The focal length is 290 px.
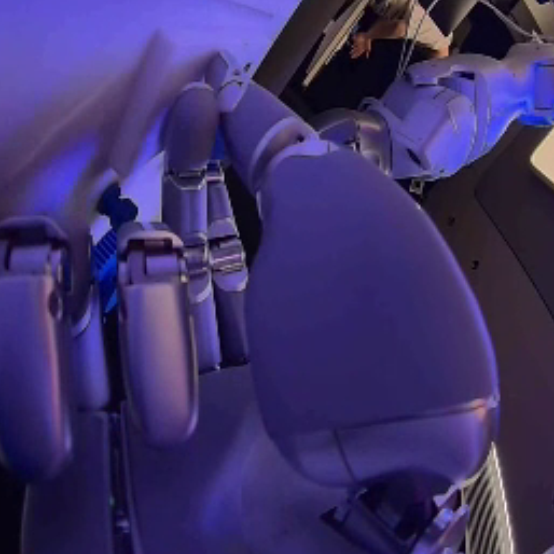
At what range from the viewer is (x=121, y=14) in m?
0.054

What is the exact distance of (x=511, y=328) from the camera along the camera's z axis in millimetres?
1499

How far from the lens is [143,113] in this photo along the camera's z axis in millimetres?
88

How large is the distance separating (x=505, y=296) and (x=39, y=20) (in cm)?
224.6

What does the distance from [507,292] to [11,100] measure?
7.380ft

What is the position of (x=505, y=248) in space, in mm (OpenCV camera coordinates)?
(1650, -74, 1738)

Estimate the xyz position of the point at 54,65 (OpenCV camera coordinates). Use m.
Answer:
(-0.051, -0.036, 0.046)

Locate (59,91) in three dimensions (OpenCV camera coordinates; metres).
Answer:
(-0.055, -0.034, 0.053)

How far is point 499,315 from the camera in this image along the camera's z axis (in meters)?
1.629

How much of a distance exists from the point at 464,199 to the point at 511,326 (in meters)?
1.213

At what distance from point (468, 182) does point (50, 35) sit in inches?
119.46

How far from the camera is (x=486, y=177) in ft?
7.010

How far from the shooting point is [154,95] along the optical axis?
0.084m

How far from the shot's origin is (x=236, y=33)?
11.8 cm

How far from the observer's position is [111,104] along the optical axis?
0.077m

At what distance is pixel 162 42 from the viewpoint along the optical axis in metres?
0.074

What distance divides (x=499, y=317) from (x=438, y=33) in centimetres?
146.6
